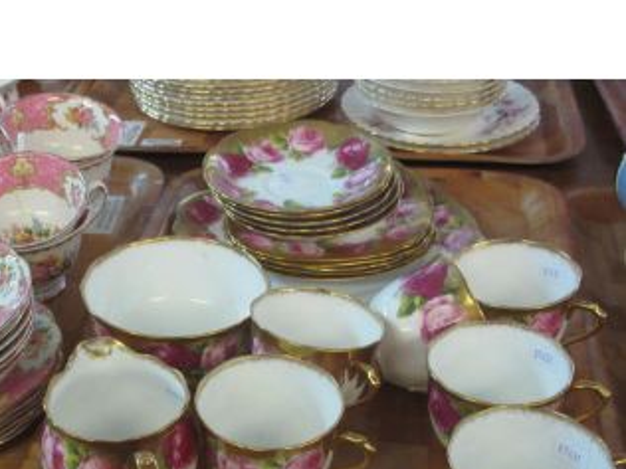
How long is the rose patterned saucer at <462, 139> physically? Roughly is fine.

144 mm

